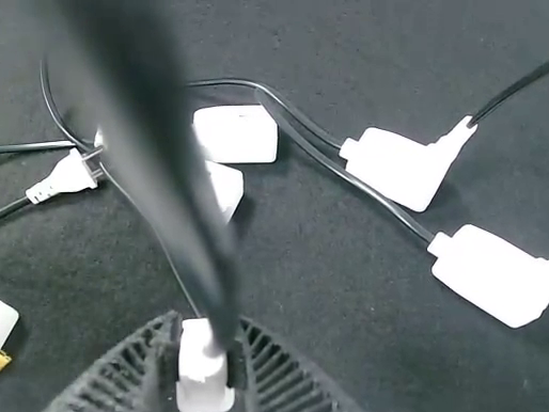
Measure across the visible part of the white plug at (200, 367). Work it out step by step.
Real size ~ 1.2 cm
Edge pixels: (178, 367), (226, 367)
Size in the image = 226 - 178 = 48 px
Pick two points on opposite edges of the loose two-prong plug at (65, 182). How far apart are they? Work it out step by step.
Real size ~ 3.8 cm
Edge pixels: (38, 203), (88, 165)
Size in the image = sqrt((88 - 38)**2 + (203 - 165)**2) = 63 px
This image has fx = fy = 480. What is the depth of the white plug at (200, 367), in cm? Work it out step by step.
Distance from the camera = focal length * real size / size in the image = 480 * 1.2 / 48 = 12.0 cm
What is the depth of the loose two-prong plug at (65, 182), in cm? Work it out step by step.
Distance from the camera = focal length * real size / size in the image = 480 * 3.8 / 63 = 29.0 cm
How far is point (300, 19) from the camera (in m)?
0.323
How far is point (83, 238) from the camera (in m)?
0.274
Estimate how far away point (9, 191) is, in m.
0.292
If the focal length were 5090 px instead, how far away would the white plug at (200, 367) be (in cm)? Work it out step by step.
Distance from the camera = focal length * real size / size in the image = 5090 * 1.2 / 48 = 127.2 cm
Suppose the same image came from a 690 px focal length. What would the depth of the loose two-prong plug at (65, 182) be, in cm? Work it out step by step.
Distance from the camera = focal length * real size / size in the image = 690 * 3.8 / 63 = 41.6 cm
